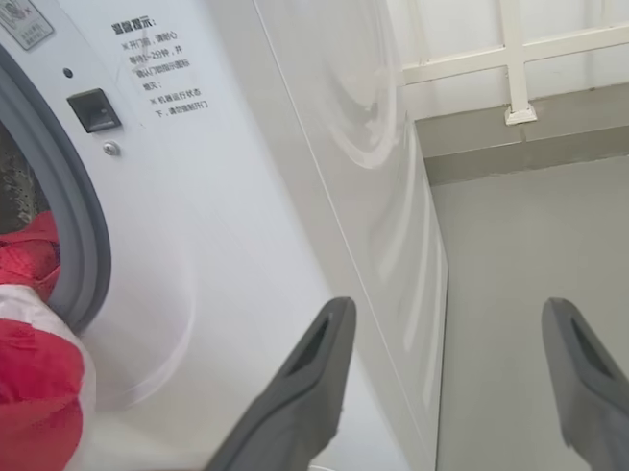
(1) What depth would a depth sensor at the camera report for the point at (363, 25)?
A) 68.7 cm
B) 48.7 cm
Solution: B)
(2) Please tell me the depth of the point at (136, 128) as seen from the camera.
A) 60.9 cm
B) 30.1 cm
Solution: B)
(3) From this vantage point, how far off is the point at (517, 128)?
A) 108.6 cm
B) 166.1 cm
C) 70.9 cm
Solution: A)
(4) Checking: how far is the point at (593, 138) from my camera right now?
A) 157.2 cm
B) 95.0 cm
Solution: B)
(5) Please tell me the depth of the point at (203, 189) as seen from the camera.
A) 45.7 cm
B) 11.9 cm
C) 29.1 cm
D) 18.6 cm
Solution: C)
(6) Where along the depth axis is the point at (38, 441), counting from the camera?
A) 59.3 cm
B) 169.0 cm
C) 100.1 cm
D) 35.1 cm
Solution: D)
